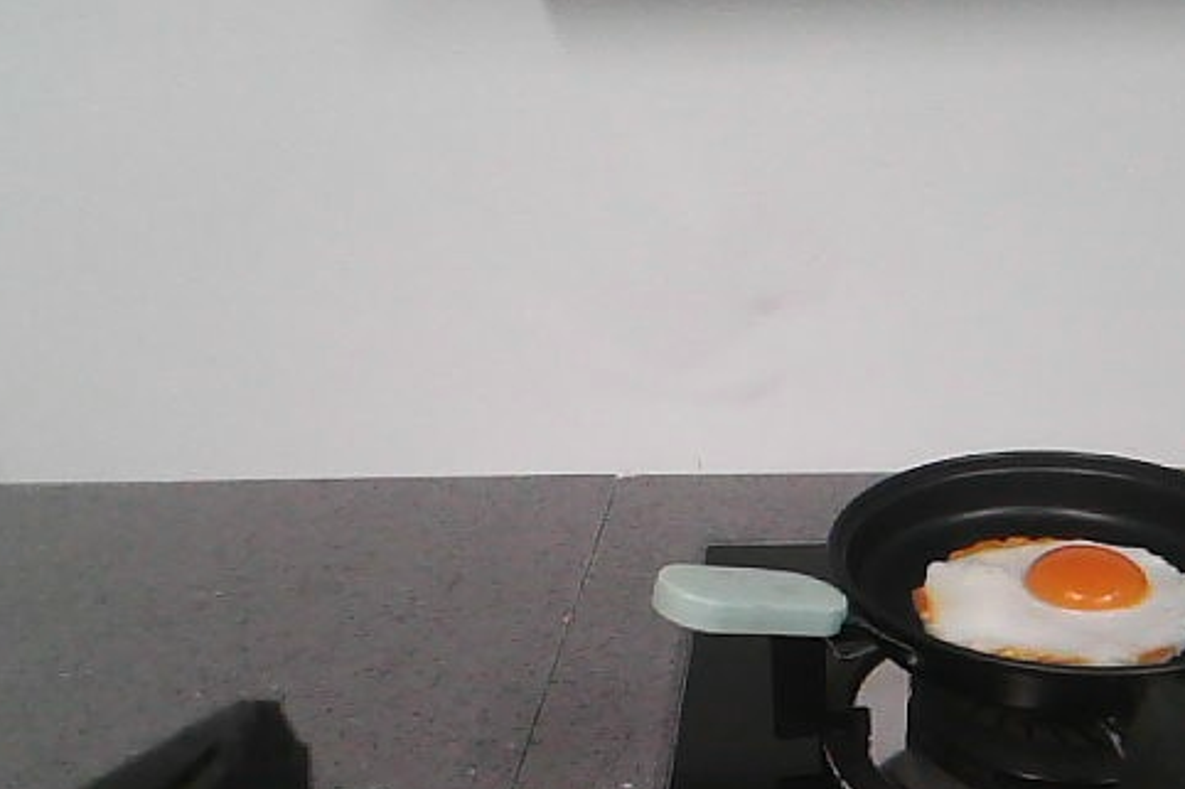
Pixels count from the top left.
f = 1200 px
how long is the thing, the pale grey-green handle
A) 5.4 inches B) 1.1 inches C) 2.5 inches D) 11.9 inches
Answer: C)
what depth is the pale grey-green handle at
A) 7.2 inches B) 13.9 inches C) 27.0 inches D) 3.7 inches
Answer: B)
